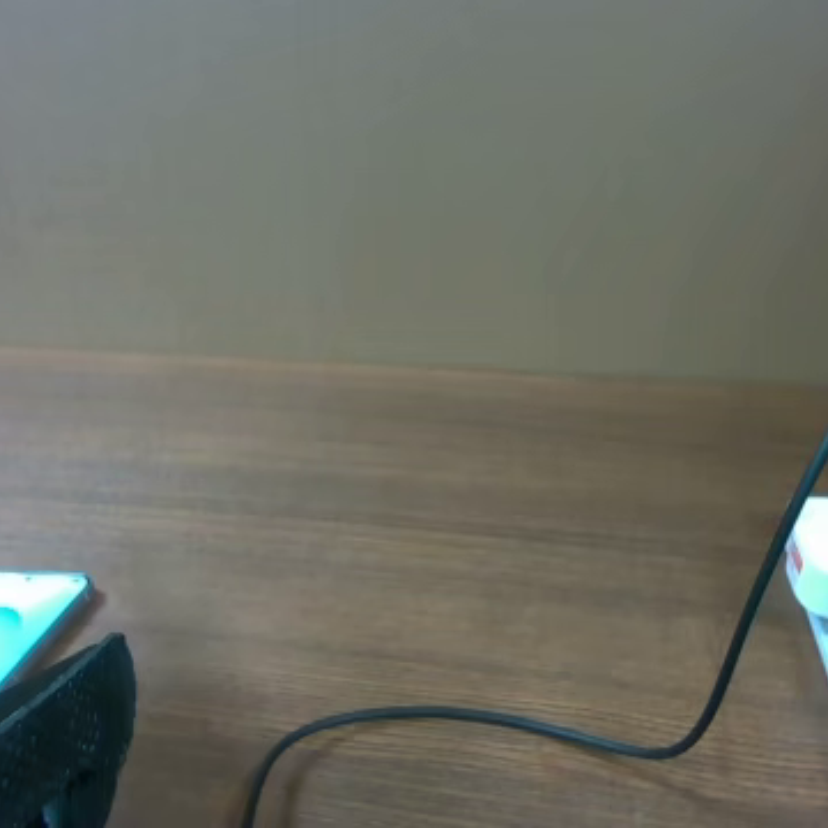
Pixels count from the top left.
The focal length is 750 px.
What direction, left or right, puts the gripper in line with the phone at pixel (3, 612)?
left
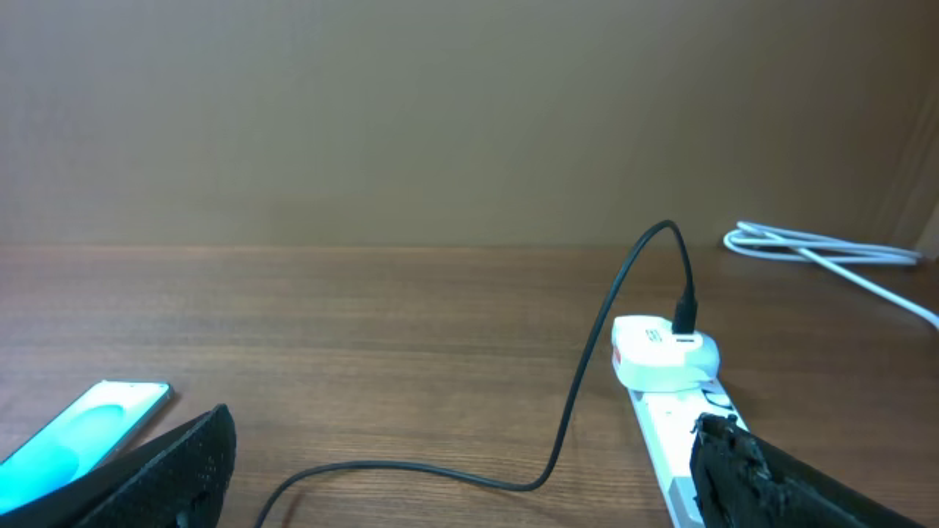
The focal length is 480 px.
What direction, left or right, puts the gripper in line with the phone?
left
